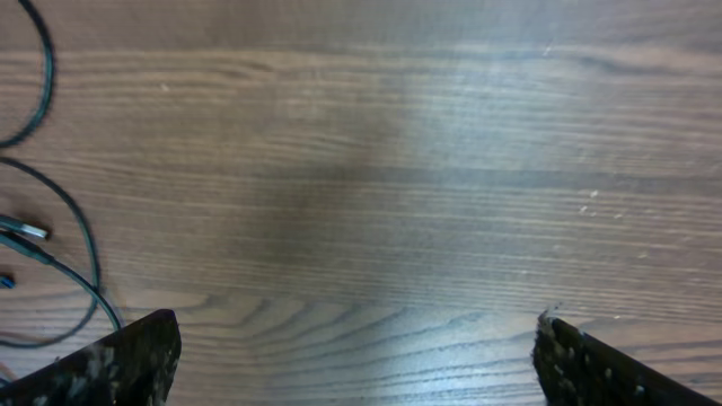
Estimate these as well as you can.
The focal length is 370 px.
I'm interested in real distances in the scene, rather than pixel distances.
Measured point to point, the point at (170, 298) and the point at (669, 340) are 327 millimetres apart.
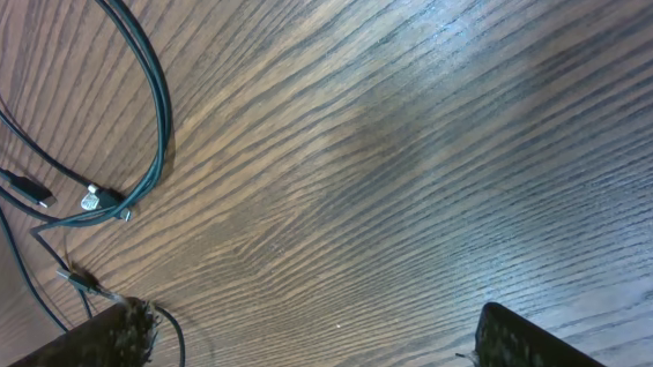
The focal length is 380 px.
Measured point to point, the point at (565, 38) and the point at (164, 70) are 176 millimetres apart.
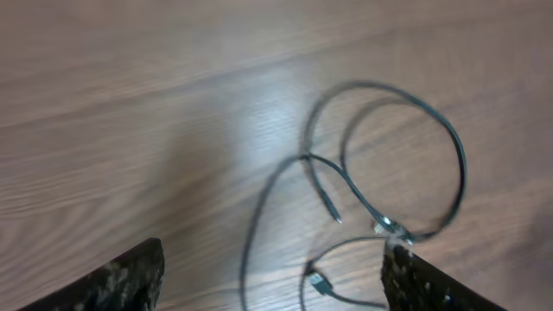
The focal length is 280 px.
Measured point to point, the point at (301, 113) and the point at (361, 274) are 191 millimetres apart.
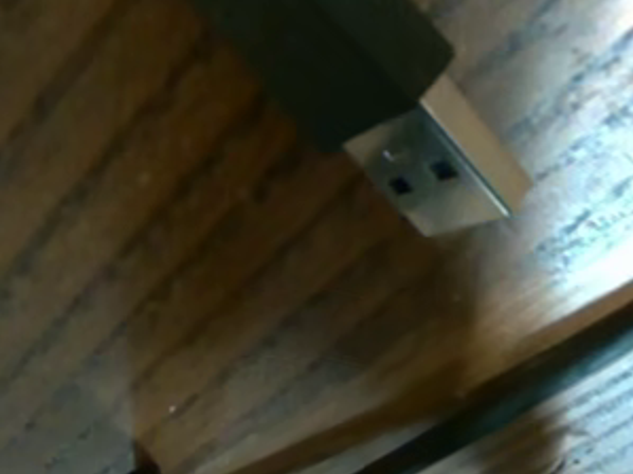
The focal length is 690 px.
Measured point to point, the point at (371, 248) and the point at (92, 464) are 50 millimetres apart.
